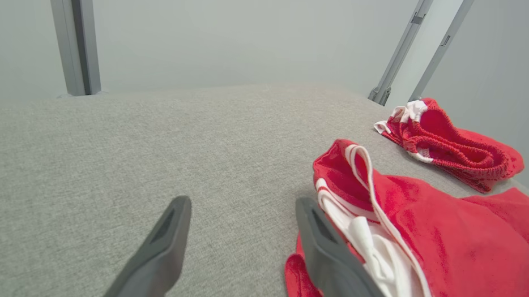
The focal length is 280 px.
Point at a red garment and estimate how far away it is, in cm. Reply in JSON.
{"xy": [449, 143], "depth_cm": 31.0}
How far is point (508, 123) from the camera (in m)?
0.906
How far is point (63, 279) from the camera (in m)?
0.134
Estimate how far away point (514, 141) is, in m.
0.896
